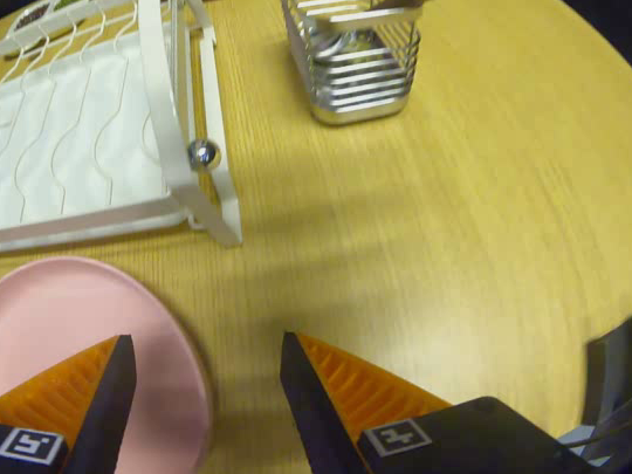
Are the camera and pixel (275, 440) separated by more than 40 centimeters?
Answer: no
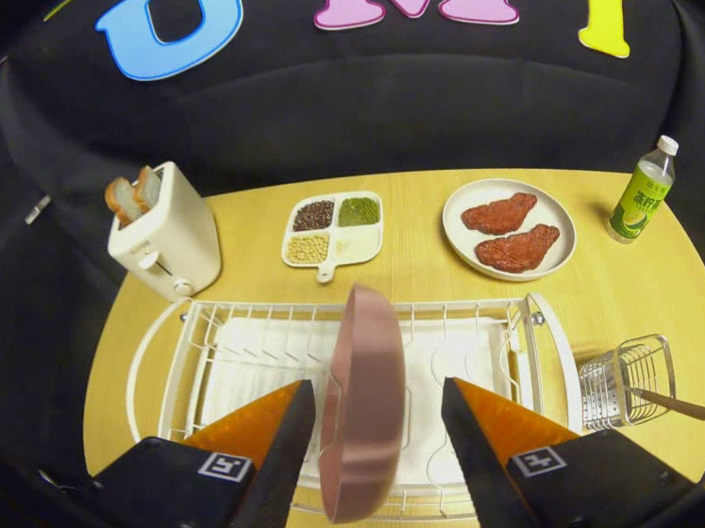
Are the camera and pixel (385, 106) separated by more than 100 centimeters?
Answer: no
